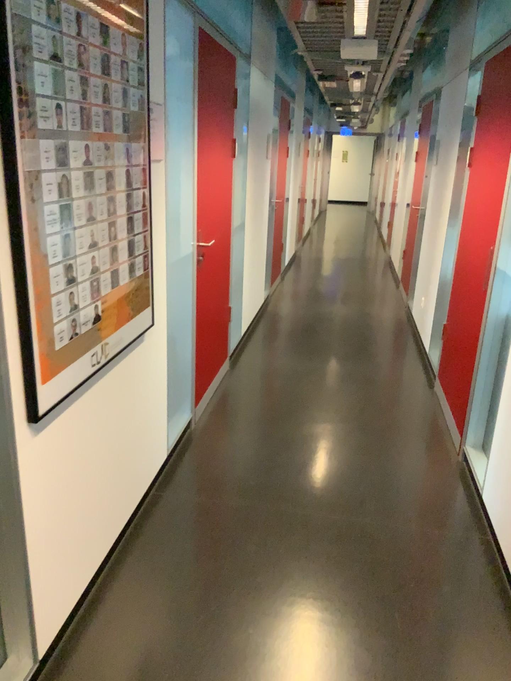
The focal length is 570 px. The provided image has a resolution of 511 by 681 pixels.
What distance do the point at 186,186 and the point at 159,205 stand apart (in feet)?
2.14

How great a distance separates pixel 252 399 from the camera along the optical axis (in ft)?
12.3

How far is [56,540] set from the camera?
5.61ft

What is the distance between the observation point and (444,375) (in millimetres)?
3336

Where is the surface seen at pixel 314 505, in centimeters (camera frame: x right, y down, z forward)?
(28, 80, 263)

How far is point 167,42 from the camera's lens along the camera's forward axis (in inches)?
98.7

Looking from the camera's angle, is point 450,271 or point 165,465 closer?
point 165,465

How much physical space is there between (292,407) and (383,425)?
0.58 meters

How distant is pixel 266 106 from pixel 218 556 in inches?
151

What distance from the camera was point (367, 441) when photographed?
324cm

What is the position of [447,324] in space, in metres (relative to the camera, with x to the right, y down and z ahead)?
(1.16, -0.05, 3.43)

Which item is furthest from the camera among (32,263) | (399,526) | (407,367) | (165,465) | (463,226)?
(407,367)

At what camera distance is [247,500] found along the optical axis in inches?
104

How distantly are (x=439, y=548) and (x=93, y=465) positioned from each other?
147cm

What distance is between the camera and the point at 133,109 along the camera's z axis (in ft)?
6.36

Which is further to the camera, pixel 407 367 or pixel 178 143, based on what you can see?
pixel 407 367

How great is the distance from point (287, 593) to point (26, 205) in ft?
5.26

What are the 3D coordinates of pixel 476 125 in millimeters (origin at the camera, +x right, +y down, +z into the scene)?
(1326, -1243, 3402)

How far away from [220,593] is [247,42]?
3.15 metres

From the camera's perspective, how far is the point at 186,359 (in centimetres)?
314

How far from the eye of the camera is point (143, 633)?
189 centimetres

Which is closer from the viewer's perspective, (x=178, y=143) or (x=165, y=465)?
(x=178, y=143)

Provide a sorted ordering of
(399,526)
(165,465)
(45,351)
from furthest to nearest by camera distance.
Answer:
(165,465) > (399,526) > (45,351)
